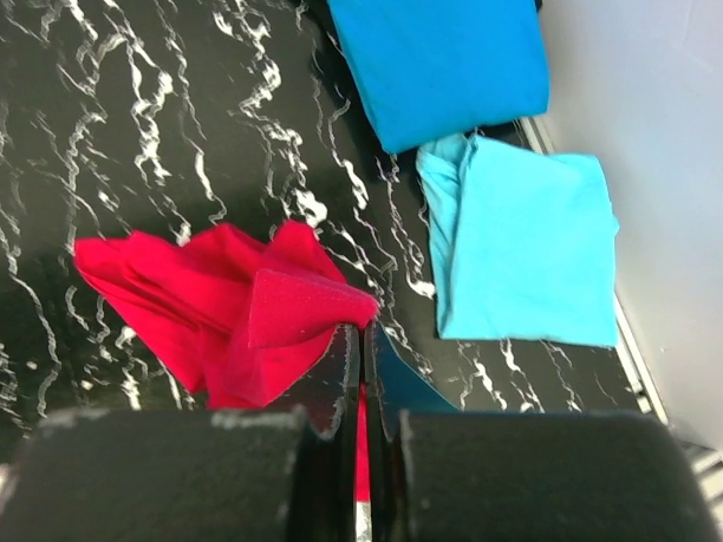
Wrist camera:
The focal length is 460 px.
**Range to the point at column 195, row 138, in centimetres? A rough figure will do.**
About 46cm.

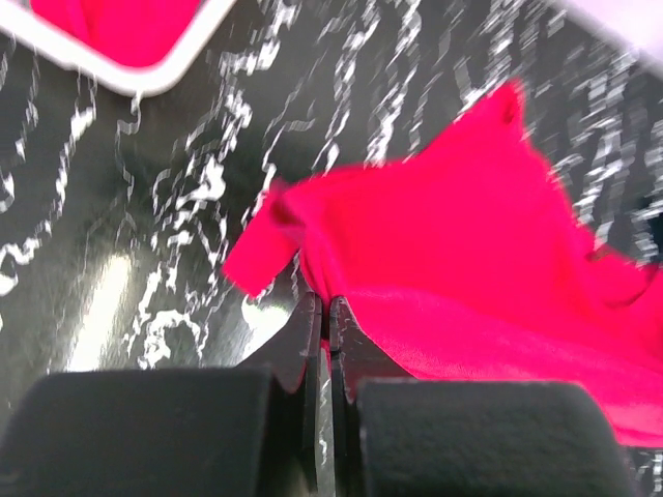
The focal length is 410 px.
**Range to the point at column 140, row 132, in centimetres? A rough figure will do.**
About 38cm.

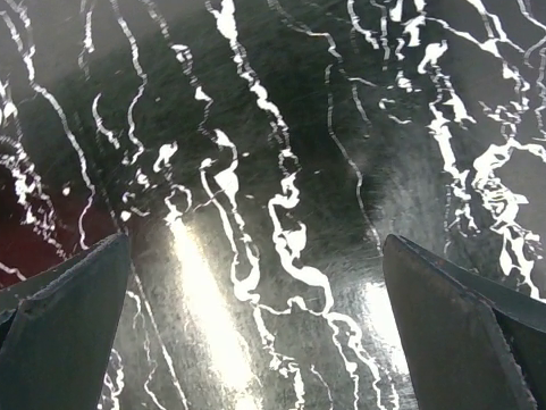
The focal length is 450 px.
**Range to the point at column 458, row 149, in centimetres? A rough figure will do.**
About 29cm.

